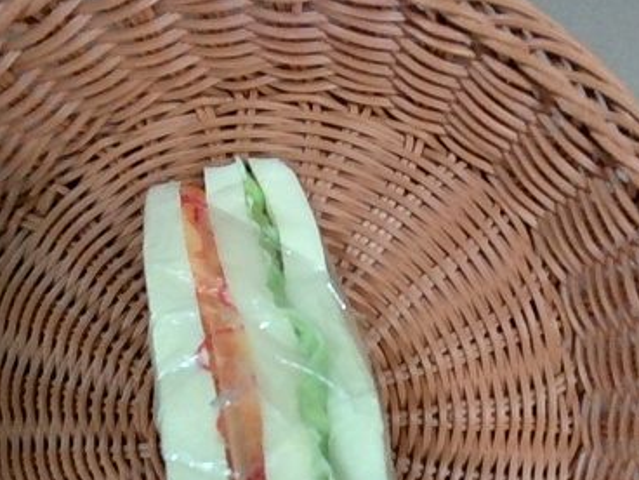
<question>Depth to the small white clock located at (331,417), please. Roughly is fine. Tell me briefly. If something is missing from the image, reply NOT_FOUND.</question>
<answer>NOT_FOUND</answer>
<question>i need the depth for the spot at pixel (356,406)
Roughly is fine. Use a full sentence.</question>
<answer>The distance from the camera to the spot at pixel (356,406) comes out to 14 centimetres.</answer>
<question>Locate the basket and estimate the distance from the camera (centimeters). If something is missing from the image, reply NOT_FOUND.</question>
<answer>(580,206), 20 centimetres</answer>
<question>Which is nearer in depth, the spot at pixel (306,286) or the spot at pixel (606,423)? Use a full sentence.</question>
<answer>When the spot at pixel (306,286) and the spot at pixel (606,423) are compared by distance to the camera, the closer is the spot at pixel (306,286).</answer>
